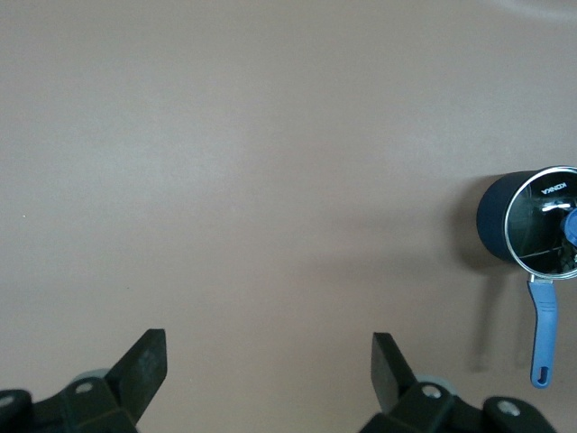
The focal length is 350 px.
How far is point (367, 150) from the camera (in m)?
0.59
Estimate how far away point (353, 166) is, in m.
0.59
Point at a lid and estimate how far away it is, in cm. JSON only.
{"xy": [539, 218], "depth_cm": 57.4}
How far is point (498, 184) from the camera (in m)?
0.58
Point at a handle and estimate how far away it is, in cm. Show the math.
Position in the image: (542, 289)
Opposite edges: (541, 279), (546, 387)
Span in the image = √((546 − 541)² + (387 − 279)²) = 108 px
True span ≈ 16.6 cm
Distance = focal length × true span ÷ span in the image = 350 × 16.6 ÷ 108 = 53.8 cm
